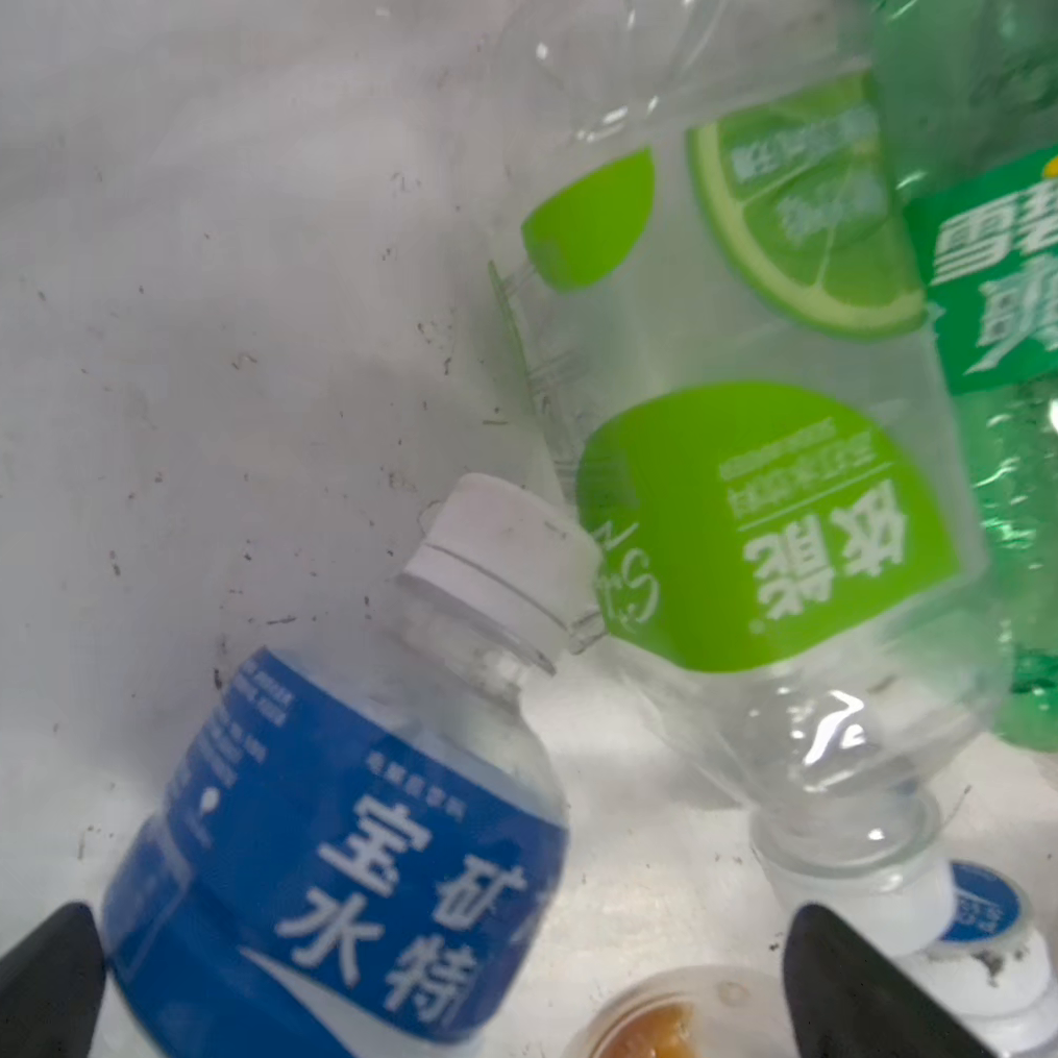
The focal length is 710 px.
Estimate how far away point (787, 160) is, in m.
0.10
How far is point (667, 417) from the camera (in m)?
0.10
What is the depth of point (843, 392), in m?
0.10
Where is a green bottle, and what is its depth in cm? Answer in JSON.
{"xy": [1056, 158], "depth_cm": 10.6}
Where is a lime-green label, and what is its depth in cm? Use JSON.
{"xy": [757, 511], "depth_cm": 10.3}
